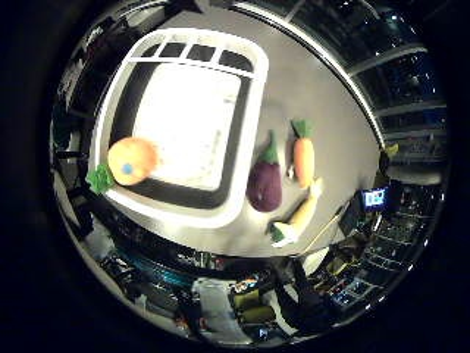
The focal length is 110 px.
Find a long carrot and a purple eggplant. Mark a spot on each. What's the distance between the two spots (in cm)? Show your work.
Long carrot: pixel (304, 155), depth: about 29.7 cm
Purple eggplant: pixel (265, 187), depth: about 23.7 cm
Gap across the image: about 14.1 cm
Depth gap = 29.7 - 23.7 = 6.0 cm
Straight-line distance = sqrt(gap across the image^2 + depth gap^2) = sqrt(14.1^2 + 6.0^2) = 15.3 cm
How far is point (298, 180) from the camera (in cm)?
32.3
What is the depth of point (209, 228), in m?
0.266
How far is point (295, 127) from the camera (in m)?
0.333
